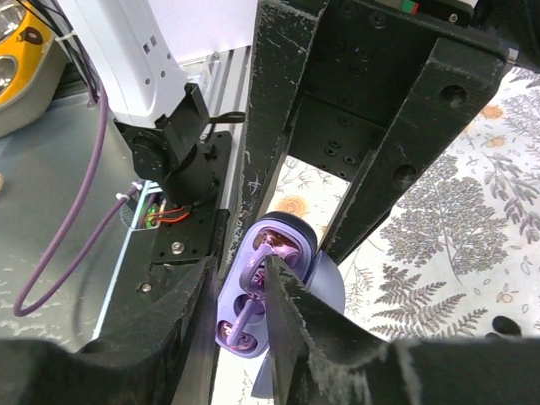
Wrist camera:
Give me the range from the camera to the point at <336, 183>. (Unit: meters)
About 0.480 meters.
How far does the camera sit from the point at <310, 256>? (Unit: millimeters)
About 157 millimeters.
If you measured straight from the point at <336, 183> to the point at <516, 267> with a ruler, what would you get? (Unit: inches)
About 7.4 inches.
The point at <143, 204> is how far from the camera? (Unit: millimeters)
About 546 millimeters.
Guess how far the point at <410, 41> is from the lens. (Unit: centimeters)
About 14.1 centimeters.
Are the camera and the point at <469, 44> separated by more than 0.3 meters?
No.
